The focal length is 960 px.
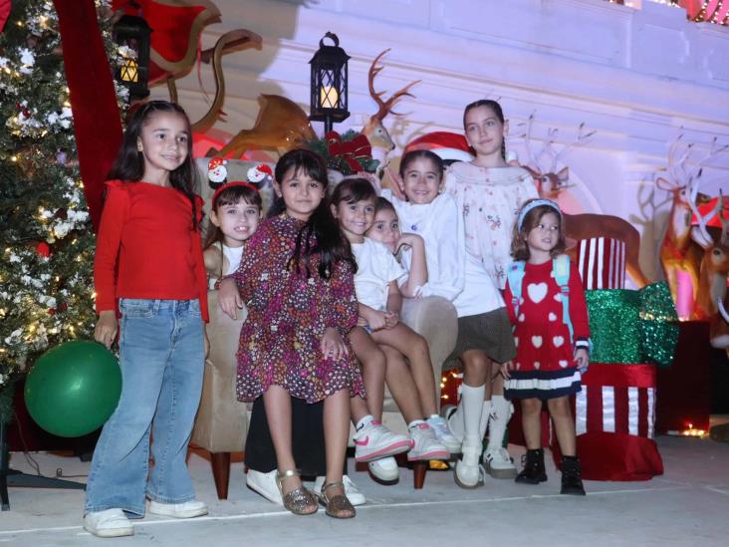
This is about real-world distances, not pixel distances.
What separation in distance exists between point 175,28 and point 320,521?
13.8 feet

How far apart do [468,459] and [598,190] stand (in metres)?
6.50

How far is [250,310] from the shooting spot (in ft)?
10.8

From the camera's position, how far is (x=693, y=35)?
1043 cm

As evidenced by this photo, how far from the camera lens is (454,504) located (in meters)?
3.41

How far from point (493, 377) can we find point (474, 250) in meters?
0.55

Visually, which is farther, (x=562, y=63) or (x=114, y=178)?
(x=562, y=63)

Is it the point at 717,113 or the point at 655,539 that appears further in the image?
the point at 717,113

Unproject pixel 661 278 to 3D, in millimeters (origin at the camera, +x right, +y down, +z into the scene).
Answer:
(3046, 51, 9859)

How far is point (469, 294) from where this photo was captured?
3.98 m

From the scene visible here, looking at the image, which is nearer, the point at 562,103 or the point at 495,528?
the point at 495,528

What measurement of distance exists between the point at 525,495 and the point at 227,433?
3.80 feet

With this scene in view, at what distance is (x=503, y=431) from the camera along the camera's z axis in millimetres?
4188

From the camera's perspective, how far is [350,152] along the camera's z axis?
4.28m

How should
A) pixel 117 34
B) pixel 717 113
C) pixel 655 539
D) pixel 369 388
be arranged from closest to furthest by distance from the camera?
pixel 655 539 < pixel 369 388 < pixel 117 34 < pixel 717 113

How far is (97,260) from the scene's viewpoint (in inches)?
114

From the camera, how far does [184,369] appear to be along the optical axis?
10.0 ft

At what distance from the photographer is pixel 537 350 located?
3.87 meters

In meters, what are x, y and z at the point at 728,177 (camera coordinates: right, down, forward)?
(4.08, -1.07, 10.80)

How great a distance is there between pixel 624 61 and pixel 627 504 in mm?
7163

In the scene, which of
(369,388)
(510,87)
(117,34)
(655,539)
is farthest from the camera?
(510,87)

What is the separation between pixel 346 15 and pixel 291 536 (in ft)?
18.7

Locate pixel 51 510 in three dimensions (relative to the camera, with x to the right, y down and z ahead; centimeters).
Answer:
(-103, 78, 318)
